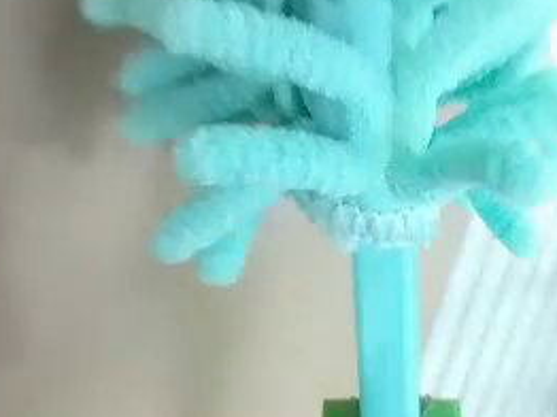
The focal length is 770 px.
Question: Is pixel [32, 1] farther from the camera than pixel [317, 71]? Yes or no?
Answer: Yes

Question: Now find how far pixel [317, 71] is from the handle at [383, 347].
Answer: 46 mm

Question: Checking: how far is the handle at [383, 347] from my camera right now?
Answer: 124 mm

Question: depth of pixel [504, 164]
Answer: 117 mm

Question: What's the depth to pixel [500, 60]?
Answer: 126 mm

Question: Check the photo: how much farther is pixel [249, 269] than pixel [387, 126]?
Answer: 103 mm

